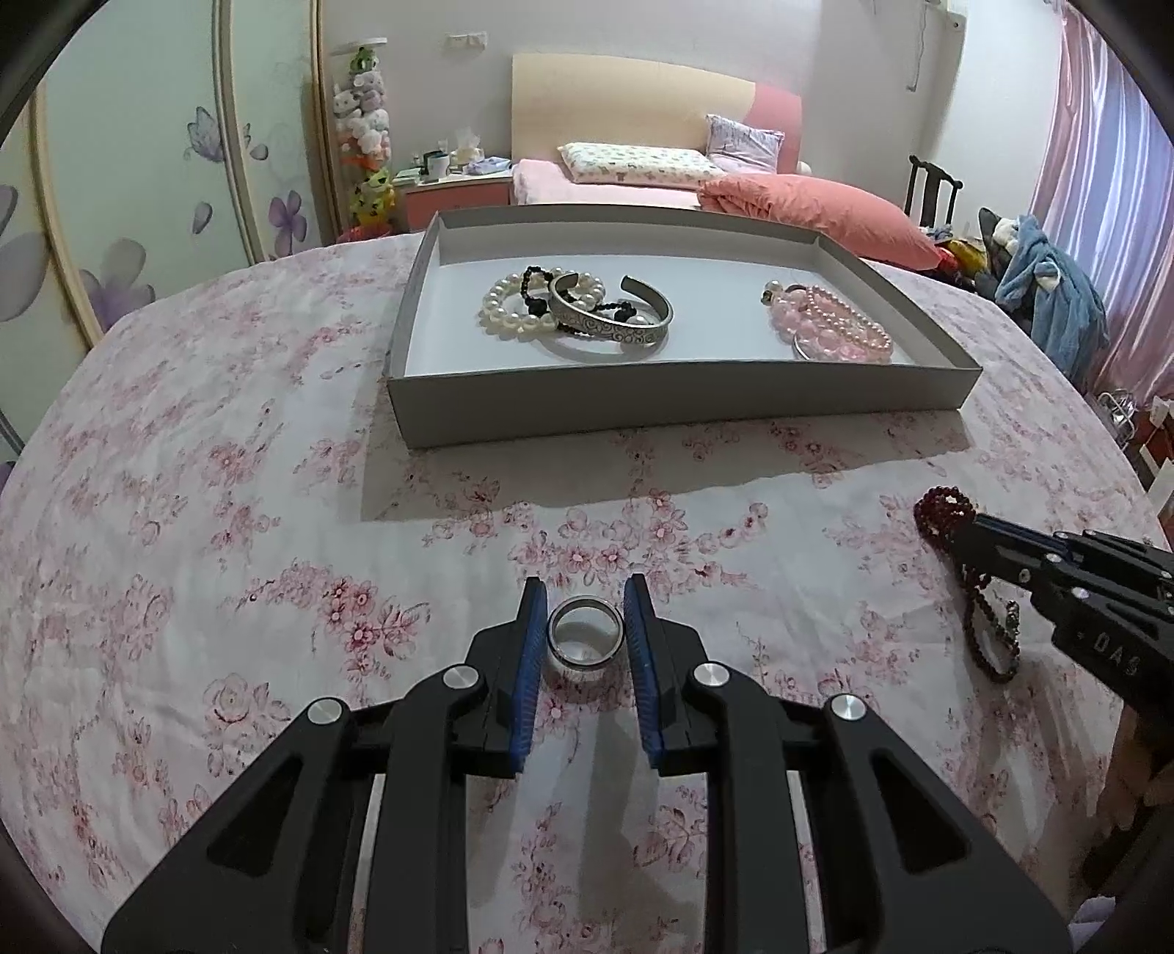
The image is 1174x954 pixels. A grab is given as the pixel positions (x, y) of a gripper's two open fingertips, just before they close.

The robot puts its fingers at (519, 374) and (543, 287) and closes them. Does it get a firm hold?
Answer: No

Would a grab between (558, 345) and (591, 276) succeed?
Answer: Yes

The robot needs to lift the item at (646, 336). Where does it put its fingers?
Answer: [[580, 352], [608, 278]]

